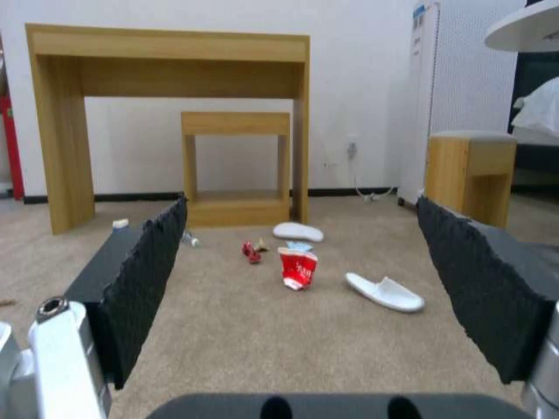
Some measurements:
From where the picture was taken, pixel (330,90) is about 2.21 metres away.
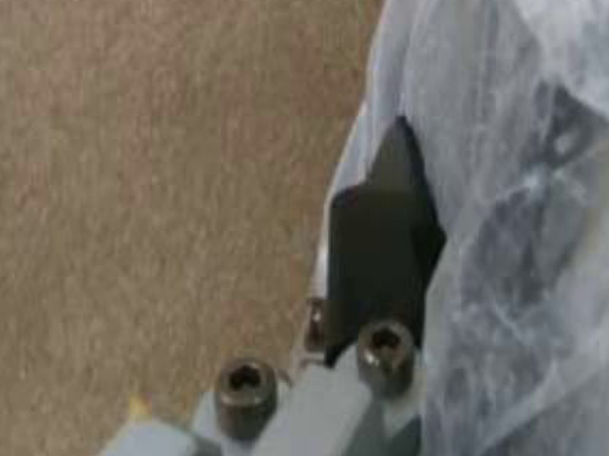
From where the picture was taken, pixel (340,88) is about 0.38 metres away.
